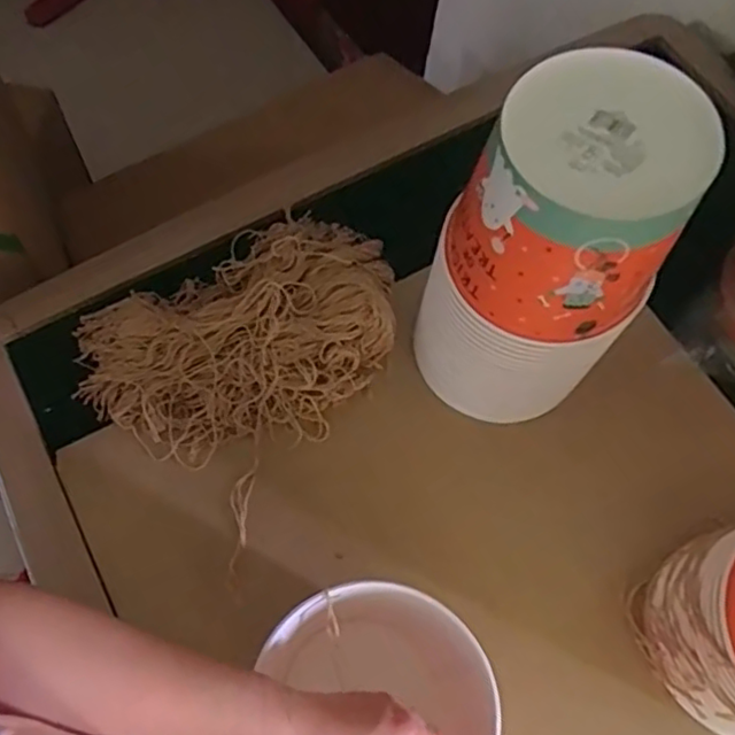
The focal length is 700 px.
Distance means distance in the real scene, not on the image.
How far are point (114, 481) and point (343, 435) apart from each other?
222 mm

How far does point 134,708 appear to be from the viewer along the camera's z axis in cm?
38.7

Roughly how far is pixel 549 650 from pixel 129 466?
0.410 m

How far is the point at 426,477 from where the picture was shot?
2.232ft

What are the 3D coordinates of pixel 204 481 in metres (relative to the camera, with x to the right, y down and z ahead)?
(-0.154, 0.108, 0.645)

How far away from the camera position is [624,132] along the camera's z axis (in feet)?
1.527

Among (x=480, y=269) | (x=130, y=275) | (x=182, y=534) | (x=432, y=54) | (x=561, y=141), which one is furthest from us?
(x=432, y=54)

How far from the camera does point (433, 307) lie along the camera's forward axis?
626mm

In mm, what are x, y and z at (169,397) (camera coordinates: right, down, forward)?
(-191, 30, 656)

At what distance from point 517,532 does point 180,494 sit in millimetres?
321

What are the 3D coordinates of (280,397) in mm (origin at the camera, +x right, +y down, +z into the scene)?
(-84, 30, 662)

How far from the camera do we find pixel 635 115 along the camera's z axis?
0.469 metres

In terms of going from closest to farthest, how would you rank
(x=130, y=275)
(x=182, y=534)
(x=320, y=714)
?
(x=320, y=714) < (x=182, y=534) < (x=130, y=275)

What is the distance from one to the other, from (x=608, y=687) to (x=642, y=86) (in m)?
0.462

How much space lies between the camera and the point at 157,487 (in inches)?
25.20

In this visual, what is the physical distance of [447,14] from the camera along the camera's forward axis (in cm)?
132.4

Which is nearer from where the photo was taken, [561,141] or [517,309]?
[561,141]

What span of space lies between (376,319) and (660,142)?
11.10 inches

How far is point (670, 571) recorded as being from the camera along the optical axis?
23.97 inches

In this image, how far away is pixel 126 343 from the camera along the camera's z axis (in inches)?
26.15

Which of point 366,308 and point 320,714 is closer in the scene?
point 320,714

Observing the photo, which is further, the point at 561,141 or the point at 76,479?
the point at 76,479

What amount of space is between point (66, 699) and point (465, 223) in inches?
15.88
